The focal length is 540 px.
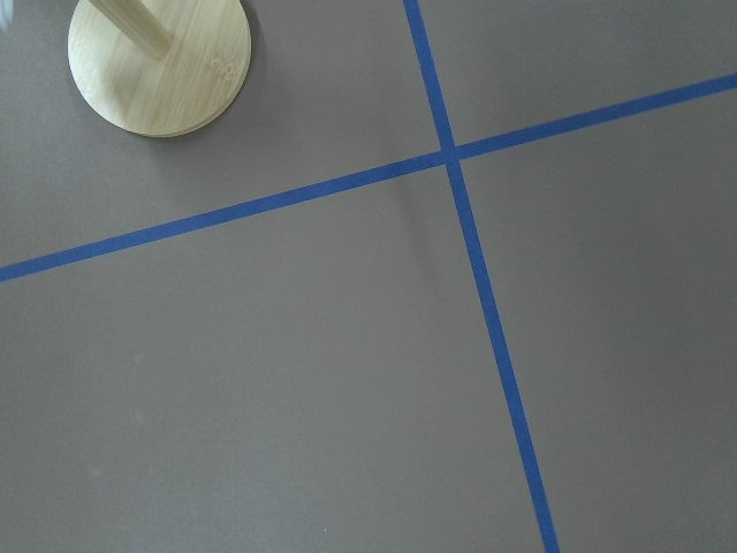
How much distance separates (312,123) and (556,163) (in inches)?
6.85

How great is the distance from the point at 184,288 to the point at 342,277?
0.375 ft

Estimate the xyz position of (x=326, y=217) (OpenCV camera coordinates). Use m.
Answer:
(-0.030, -0.045, 0.382)

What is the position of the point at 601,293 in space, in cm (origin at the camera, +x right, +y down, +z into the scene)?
(16.3, 0.9, 37.5)

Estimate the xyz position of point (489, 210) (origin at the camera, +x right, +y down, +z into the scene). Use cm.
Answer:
(8.5, -4.9, 37.7)

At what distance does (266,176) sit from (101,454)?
0.771ft

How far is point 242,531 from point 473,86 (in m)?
0.36

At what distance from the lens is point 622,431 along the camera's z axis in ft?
1.23

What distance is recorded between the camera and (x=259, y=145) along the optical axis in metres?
0.38

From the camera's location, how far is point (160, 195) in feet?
1.27

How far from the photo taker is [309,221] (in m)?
0.38

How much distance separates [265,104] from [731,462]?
41.5cm

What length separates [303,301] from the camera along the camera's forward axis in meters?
0.38

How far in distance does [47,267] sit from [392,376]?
0.26 meters

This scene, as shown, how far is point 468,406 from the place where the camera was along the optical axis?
14.95 inches

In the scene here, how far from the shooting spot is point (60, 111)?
1.272ft

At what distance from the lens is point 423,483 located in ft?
1.25

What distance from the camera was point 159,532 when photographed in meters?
0.39
